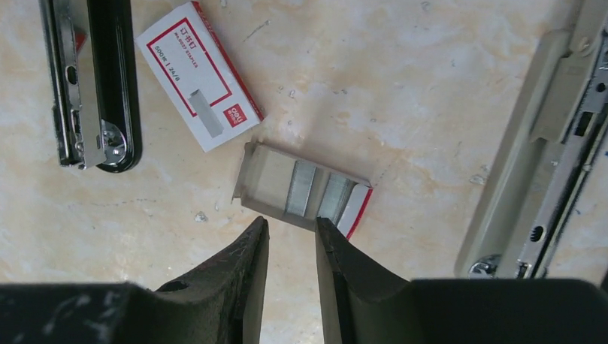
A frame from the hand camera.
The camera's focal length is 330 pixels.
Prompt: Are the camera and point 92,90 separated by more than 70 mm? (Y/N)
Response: Y

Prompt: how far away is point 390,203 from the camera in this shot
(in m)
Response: I'd say 0.194 m.

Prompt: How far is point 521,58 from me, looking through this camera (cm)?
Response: Looks like 15.9 cm.

